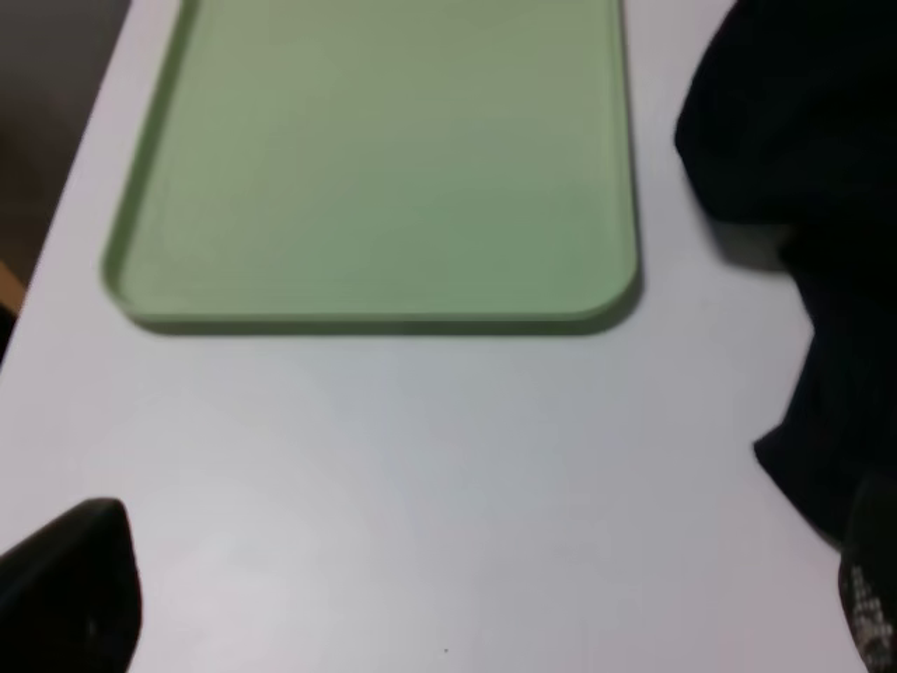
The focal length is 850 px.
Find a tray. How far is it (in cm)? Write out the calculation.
Location: (377, 153)
Edge pixels: (132, 166), (631, 166)
Apparent size = 631 − 132 = 499 px
Physical size ≈ 26.8 cm
Distance from the camera = focal length × physical size / apparent size = 850 × 26.8 / 499 = 45.7 cm
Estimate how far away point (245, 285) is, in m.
0.43
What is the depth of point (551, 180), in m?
0.45
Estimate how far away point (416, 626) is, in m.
0.34
